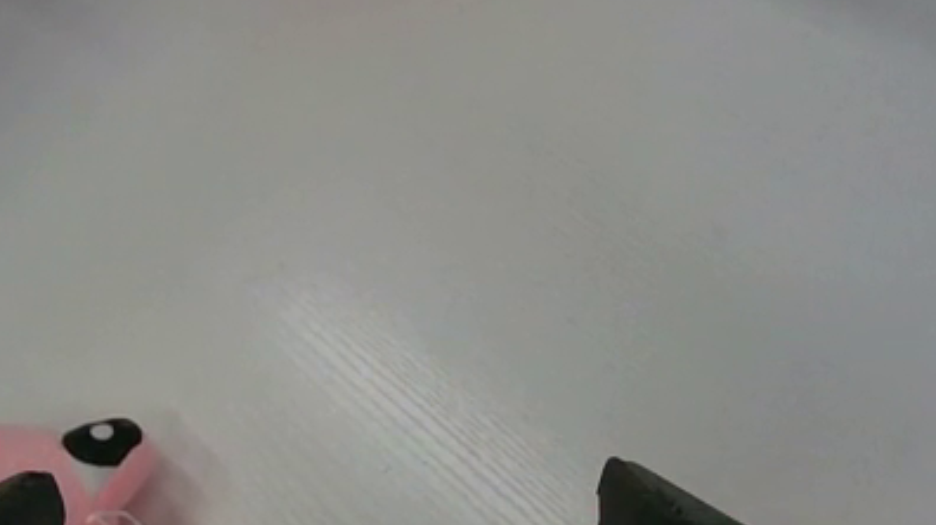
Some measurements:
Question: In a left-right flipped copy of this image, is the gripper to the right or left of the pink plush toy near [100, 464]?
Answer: Left.

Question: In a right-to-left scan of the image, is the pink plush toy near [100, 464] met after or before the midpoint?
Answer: After.

